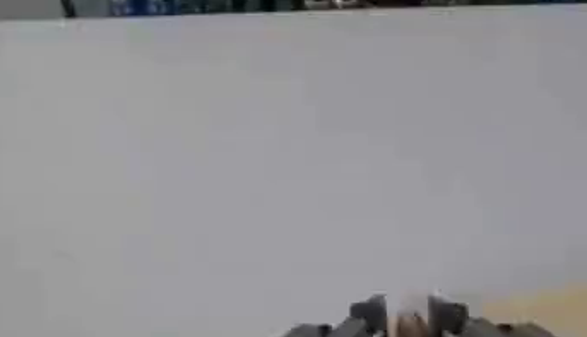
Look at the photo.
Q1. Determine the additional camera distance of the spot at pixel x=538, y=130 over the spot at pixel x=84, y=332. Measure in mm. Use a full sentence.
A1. The extra depth of the spot at pixel x=538, y=130 over the spot at pixel x=84, y=332 is 110 mm.

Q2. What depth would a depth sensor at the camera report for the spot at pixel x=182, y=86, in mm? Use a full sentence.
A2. The spot at pixel x=182, y=86 lies at roughly 446 mm from the camera.

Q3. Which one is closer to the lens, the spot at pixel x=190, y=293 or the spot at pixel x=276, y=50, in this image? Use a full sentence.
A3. Between the spot at pixel x=190, y=293 and the spot at pixel x=276, y=50, the one more in the foreground is the spot at pixel x=190, y=293.

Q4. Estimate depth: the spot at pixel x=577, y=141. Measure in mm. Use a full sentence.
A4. The range from the camera to the spot at pixel x=577, y=141 is 357 mm.

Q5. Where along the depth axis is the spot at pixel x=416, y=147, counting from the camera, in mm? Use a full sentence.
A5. From the lens, the spot at pixel x=416, y=147 is about 360 mm away.

